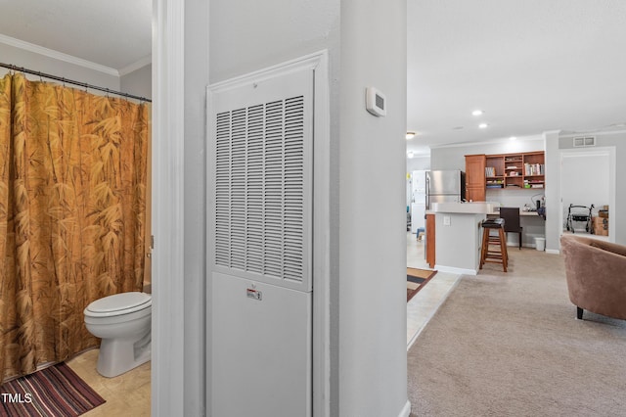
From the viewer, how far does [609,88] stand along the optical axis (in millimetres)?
3730

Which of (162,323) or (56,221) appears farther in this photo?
(56,221)

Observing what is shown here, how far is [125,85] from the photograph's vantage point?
9.41 ft

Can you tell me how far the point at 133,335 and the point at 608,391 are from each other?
2.98m

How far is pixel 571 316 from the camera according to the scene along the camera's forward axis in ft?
9.77

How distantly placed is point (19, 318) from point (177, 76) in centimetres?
204

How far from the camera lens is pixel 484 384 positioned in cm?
195

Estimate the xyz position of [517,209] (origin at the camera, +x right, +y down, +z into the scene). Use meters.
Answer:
(4.37, 0.03, 6.72)

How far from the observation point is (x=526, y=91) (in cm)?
386

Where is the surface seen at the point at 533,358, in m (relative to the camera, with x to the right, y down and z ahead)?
(1.57, 1.07, 2.25)

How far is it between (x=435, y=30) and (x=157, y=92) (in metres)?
2.20

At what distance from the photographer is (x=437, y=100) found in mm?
4230

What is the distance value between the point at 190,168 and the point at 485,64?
3.08 metres

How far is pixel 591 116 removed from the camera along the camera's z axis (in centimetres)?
509

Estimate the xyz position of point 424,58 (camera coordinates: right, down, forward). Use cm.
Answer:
(105, -141, 297)

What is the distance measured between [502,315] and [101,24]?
4.09 m

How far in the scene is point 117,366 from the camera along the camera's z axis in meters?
2.05

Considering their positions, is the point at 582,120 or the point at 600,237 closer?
the point at 582,120

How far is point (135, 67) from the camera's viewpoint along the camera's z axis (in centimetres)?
273

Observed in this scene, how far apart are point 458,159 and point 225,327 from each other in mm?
7828

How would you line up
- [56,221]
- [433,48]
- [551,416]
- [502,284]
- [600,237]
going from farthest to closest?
[600,237] > [502,284] > [433,48] > [56,221] > [551,416]

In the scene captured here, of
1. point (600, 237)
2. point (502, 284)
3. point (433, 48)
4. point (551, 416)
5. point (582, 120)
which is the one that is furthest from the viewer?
point (600, 237)

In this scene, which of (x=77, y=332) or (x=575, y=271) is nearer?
(x=77, y=332)
